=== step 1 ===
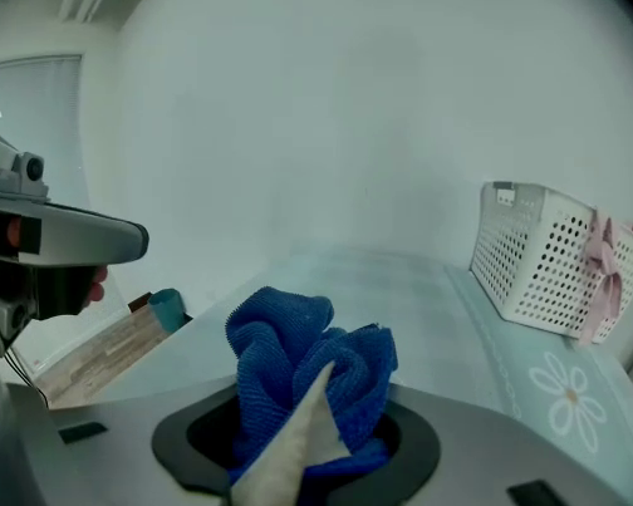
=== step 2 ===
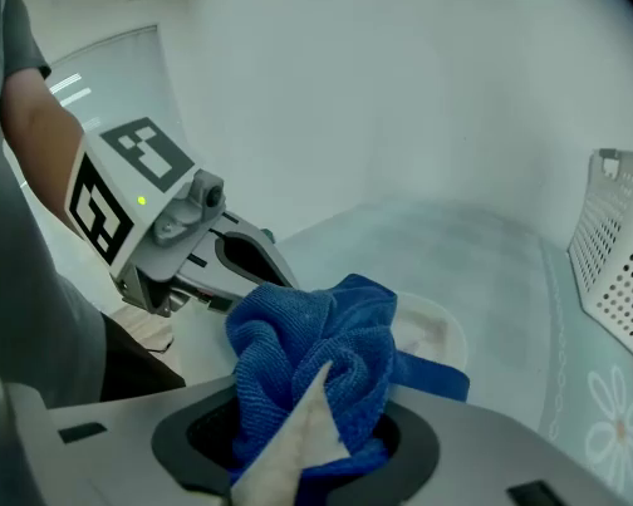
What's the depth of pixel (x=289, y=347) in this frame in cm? Depth: 8.5 centimetres.
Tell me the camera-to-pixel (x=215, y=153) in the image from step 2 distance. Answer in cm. 145.7 centimetres, roughly.
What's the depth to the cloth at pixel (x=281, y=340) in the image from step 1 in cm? Depth: 9.0 centimetres.
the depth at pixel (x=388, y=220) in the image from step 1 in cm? Around 48.8 centimetres.
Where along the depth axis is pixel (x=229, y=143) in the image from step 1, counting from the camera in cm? Looks like 57.9 centimetres.
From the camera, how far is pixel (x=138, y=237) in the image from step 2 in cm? Roughly 7.4 centimetres from the viewpoint.
